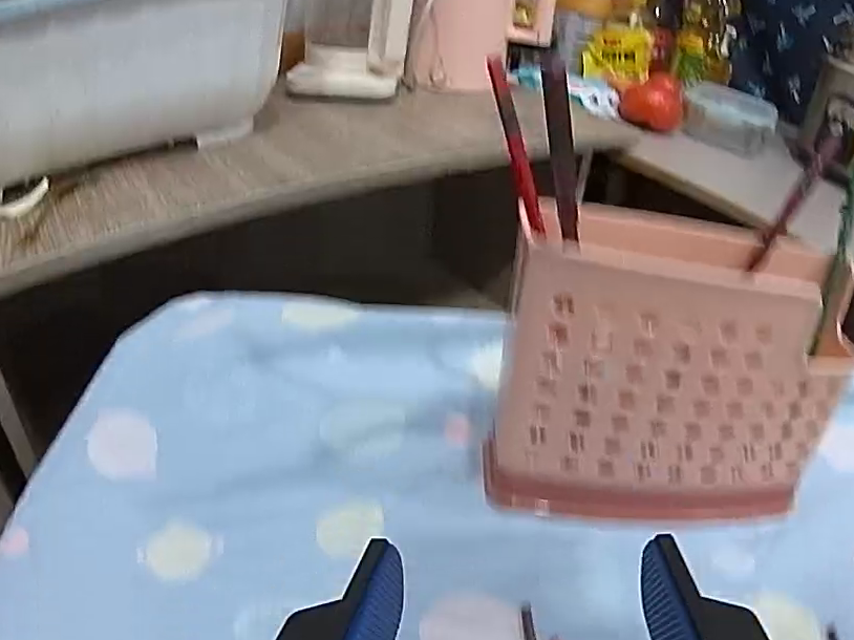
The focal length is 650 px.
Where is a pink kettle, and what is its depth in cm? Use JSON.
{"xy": [475, 6], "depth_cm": 74.9}
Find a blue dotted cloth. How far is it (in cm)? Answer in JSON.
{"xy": [226, 497], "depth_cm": 31.1}
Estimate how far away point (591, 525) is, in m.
0.339
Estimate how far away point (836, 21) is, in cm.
102.7
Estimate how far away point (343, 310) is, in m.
0.413
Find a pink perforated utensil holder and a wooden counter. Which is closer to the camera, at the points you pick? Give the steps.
Pink perforated utensil holder: pixel (660, 372), depth ≈ 29.3 cm
Wooden counter: pixel (203, 193), depth ≈ 46.9 cm
Comparison: 29.3 < 46.9
Closer to the camera: pink perforated utensil holder
